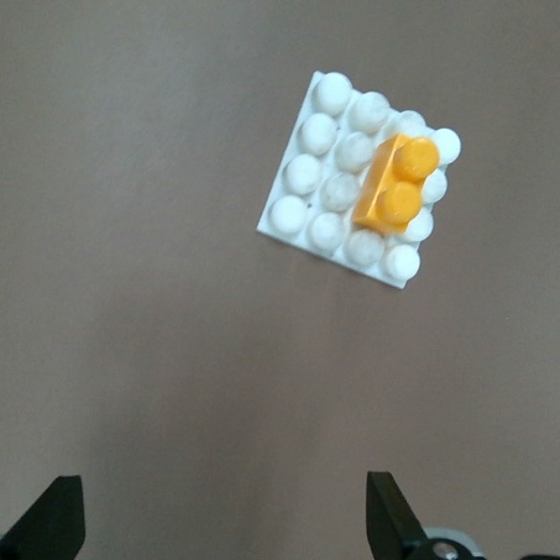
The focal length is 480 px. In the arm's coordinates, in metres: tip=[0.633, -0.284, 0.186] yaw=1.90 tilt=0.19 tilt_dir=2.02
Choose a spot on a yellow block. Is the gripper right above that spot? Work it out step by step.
Yellow block: at (390, 200)
Spot straight below the gripper: (193, 371)
Gap right in the image ≈ 0.131 m
Gap up in the image ≈ 0.118 m
Image right, in the arm's axes = (cos(yaw), sin(yaw)) = (cos(1.90), sin(1.90)) = (-0.323, 0.946)
Image up, in the arm's axes = (-sin(yaw), cos(yaw)) = (-0.946, -0.323)
Move = gap right * image right + gap up * image up = 0.131 * (-0.323, 0.946) + 0.118 * (-0.946, -0.323) = (-0.154, 0.086) m
New position = tip + move = (0.633, -0.284) + (-0.154, 0.086) = (0.479, -0.198) m
Distance to move = sqrt((-0.154)^2 + 0.086^2) = 0.176 m
Lined up (within 0.02 m)? 0.176 >= 0.02, so no
